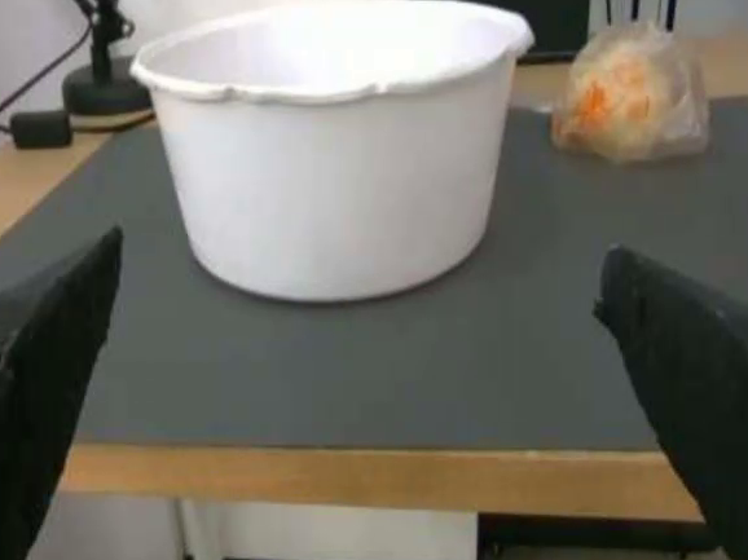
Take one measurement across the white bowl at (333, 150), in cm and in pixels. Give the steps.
Actual size ≈ 18.3 cm
Opposite edges: (168, 160), (500, 141)
Size in pixels = √((500 − 168)² + (160 − 141)²) = 333 px
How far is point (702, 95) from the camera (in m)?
0.435
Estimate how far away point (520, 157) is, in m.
0.474
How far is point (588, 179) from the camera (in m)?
0.432
